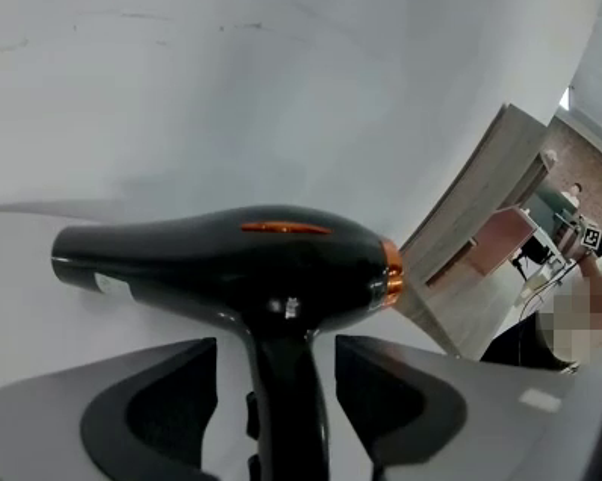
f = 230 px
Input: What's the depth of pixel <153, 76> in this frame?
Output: Pixel <153, 76> sits about 15.5 cm away.
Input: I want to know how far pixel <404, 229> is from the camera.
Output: About 69.3 cm from the camera.
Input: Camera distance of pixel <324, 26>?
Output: Looks like 18.8 cm.
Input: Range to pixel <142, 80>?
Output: Somewhere near 15.3 cm.
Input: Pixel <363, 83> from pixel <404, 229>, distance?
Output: approx 52.2 cm
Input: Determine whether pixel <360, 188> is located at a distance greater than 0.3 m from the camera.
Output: Yes
